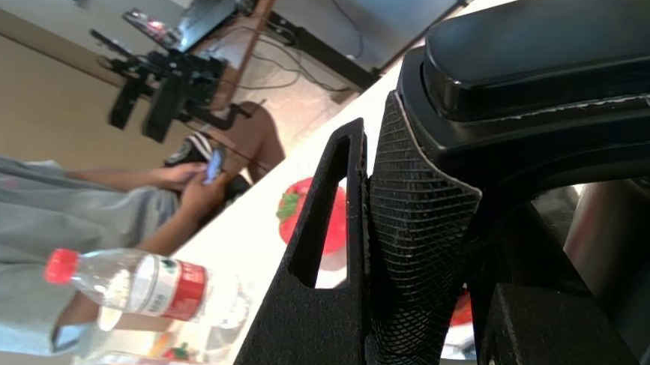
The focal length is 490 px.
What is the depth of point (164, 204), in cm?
116.3
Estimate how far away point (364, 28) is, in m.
1.88
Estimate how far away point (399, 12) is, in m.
1.84
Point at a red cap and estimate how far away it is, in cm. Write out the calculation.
Pixel: (64, 260)
Endpoints: (56, 283), (67, 249)
Size in pixels = √((67 - 56)² + (283 - 249)²) = 36 px
Real size ≈ 3.4 cm
Distance from the camera = focal length · real size / size in pixels = 490 · 3.4 / 36 = 46.3 cm
